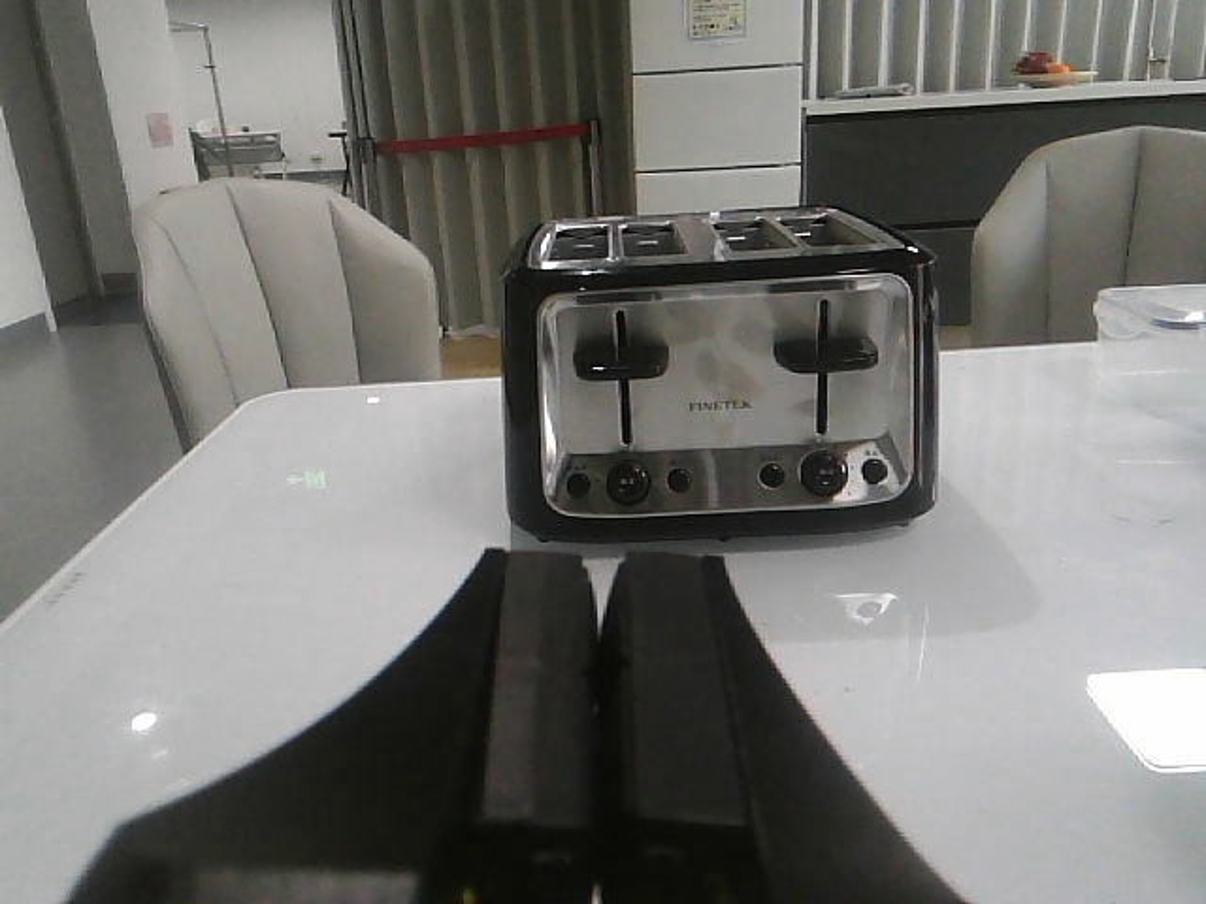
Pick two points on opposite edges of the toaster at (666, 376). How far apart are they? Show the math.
Real size ≈ 24.8 cm
Endpoints: (503, 384), (936, 365)
Size in pixels = √((936 − 503)² + (384 − 365)²) = 433 px
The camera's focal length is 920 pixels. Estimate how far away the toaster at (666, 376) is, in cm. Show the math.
Depth = focal length × real size ÷ size in pixels = 920 × 24.8 ÷ 433 = 52.7 cm
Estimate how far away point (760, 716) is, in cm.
8.5
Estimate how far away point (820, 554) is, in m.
0.55
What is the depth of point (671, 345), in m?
0.52
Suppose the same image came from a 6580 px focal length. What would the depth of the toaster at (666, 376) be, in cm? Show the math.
Depth = focal length × real size ÷ size in pixels = 6580 × 24.8 ÷ 433 = 376.9 cm
